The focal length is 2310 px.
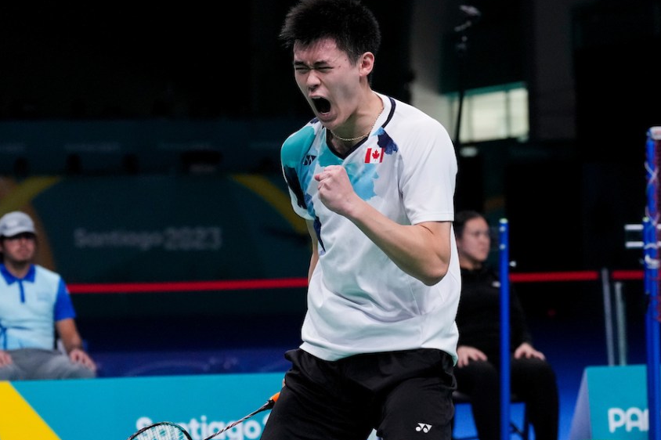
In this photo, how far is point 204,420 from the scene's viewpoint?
11549 millimetres

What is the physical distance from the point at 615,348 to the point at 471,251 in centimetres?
885

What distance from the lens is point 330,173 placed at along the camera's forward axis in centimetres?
506

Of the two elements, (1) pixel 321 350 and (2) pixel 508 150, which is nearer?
(1) pixel 321 350

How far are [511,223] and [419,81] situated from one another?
3.68 meters

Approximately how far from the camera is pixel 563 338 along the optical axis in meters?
24.5

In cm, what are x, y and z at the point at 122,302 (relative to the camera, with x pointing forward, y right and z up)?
(2774, -249, -99)

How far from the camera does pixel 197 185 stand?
1049 inches

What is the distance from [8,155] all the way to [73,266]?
1464 millimetres

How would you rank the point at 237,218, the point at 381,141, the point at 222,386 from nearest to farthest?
1. the point at 381,141
2. the point at 222,386
3. the point at 237,218

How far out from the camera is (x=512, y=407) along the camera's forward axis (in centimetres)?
1625

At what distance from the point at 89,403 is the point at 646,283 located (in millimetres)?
2874

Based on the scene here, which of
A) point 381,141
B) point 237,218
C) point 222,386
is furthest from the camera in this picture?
point 237,218

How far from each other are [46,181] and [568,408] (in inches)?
442

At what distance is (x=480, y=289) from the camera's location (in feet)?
38.8

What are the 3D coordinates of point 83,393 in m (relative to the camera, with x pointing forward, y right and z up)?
(11.41, -1.22, -0.85)

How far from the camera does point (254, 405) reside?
11.5m

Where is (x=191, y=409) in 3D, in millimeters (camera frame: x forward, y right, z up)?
(11542, -694, -944)

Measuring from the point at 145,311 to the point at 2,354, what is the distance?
15855mm

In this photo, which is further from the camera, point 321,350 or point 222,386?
point 222,386

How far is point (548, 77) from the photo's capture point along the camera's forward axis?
30.9 m

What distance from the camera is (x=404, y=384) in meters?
5.63

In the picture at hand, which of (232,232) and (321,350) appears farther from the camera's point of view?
(232,232)
